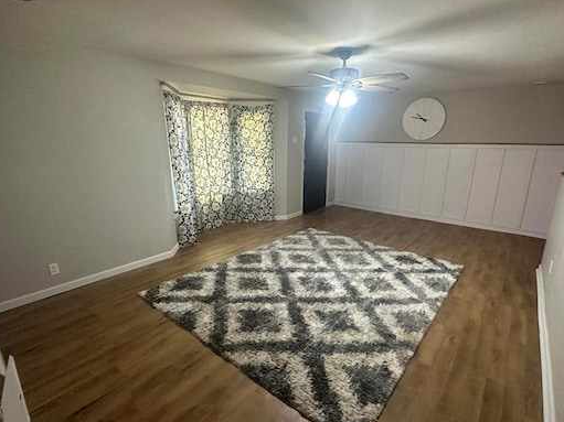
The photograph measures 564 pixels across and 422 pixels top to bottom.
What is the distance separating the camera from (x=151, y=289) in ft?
9.18

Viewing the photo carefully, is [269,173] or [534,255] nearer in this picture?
[534,255]

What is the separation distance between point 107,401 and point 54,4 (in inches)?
93.2

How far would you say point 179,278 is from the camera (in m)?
3.03

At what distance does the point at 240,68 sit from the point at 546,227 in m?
4.88

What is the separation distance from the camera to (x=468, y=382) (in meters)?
1.71

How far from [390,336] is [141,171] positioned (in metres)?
2.96

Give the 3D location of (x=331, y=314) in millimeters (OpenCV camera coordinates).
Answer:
(427, 889, 2393)

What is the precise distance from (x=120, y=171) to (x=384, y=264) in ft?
10.1

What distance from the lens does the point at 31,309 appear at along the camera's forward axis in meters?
2.50

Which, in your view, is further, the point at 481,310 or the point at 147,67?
the point at 147,67

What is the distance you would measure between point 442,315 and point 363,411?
129 centimetres

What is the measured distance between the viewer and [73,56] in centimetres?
258

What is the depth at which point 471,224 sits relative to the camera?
476 centimetres

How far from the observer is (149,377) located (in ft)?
5.87

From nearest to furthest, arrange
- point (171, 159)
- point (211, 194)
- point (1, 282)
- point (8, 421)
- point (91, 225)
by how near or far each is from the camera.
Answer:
point (8, 421) → point (1, 282) → point (91, 225) → point (171, 159) → point (211, 194)

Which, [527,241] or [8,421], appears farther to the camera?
[527,241]

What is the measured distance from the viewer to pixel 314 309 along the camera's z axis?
247cm

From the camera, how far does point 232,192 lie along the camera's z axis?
16.2 ft

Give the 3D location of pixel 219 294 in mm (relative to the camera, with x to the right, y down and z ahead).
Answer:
(-590, 798, 2691)

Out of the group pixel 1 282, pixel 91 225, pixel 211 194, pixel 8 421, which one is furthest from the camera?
pixel 211 194

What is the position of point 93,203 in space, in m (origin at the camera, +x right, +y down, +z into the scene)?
(-1.86, -0.07, 2.88)

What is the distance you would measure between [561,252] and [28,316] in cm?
430
